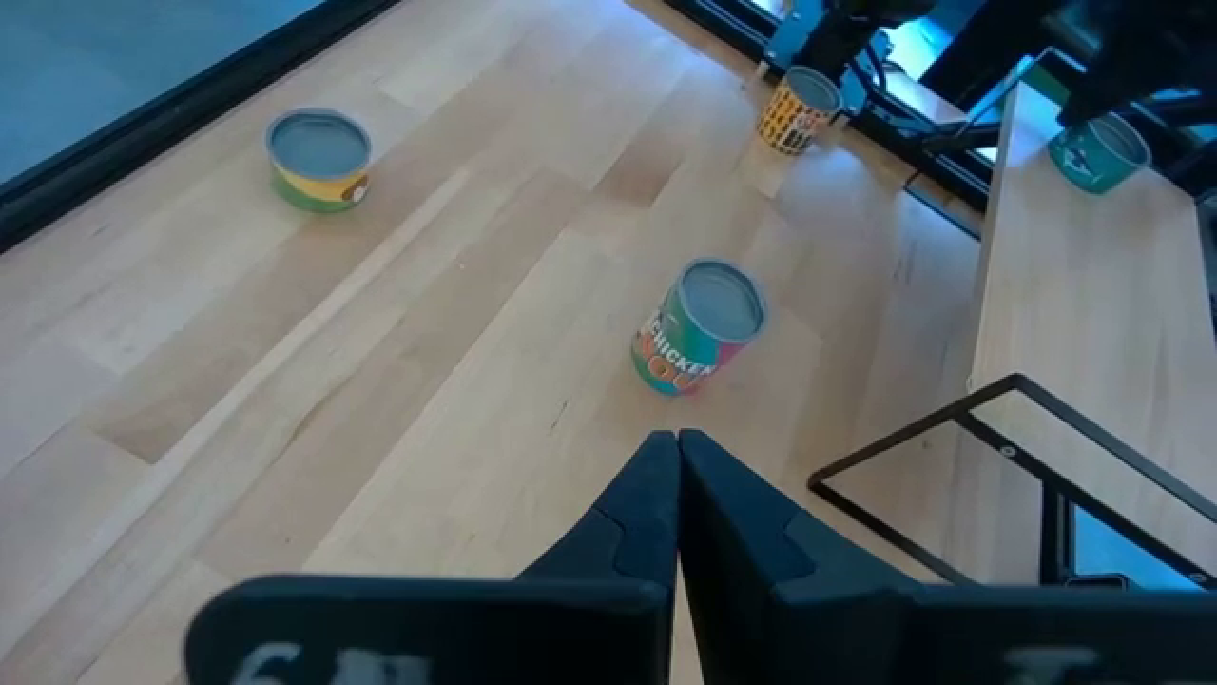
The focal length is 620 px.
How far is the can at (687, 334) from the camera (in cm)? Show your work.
Actual size ≈ 10.0 cm
Endpoints: (644, 378), (746, 275)
Size in the image = √((746 − 644)² + (378 − 275)²) = 145 px
Distance from the camera = focal length × actual size / size in the image = 620 × 10.0 / 145 = 42.8 cm
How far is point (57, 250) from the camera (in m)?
0.35
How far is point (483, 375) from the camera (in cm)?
40.9
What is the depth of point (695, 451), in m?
0.09
